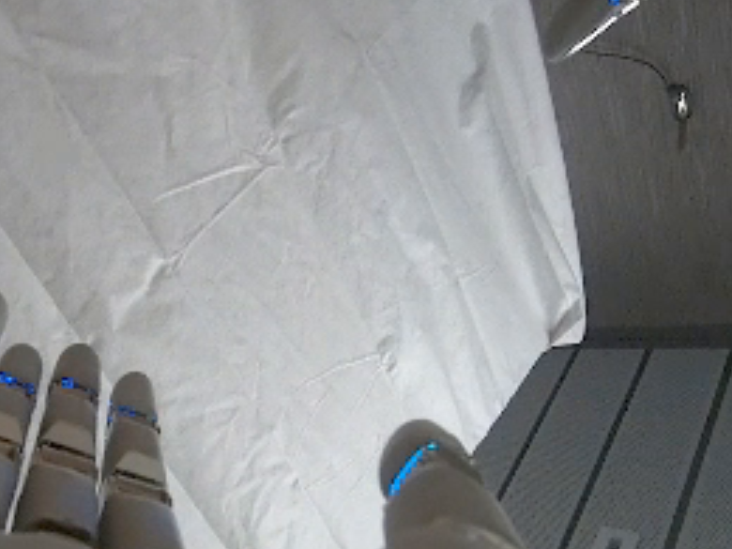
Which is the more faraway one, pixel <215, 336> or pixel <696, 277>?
Of pixel <215, 336> and pixel <696, 277>, the one with the larger depth is pixel <696, 277>.
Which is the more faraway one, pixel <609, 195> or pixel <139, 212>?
Of pixel <609, 195> and pixel <139, 212>, the one with the larger depth is pixel <609, 195>.
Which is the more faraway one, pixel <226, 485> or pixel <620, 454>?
Of pixel <226, 485> and pixel <620, 454>, the one with the larger depth is pixel <620, 454>.
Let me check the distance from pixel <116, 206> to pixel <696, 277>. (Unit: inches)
Measured point to point, pixel <116, 206> and pixel <696, 277> are 73.2in apart.
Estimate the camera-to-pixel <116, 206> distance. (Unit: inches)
Pixel <116, 206> is at a depth of 21.5in.
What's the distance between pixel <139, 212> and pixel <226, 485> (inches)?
The real-world distance between pixel <139, 212> and pixel <226, 485> is approximately 10.9in.
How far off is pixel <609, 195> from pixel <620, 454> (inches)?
The 3D distance between pixel <620, 454> and pixel <609, 195> comes to 25.3in.
